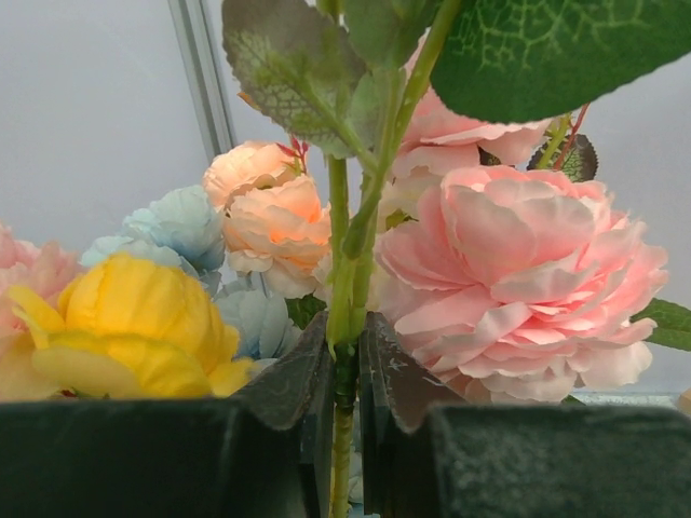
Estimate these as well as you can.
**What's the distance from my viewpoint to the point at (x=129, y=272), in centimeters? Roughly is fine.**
11

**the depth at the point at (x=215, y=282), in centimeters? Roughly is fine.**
23

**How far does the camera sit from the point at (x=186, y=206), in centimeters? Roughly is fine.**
23

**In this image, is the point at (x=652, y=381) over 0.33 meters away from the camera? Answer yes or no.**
yes

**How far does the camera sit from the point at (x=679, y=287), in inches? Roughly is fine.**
23

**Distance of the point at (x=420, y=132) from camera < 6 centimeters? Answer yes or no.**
no

